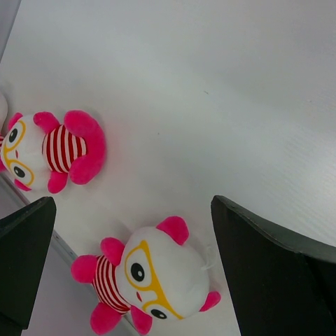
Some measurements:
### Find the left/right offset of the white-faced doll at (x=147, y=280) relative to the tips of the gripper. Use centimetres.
I'd say 2.0 cm to the right.

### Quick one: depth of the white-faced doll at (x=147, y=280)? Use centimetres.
The white-faced doll at (x=147, y=280) sits about 32.1 cm away.

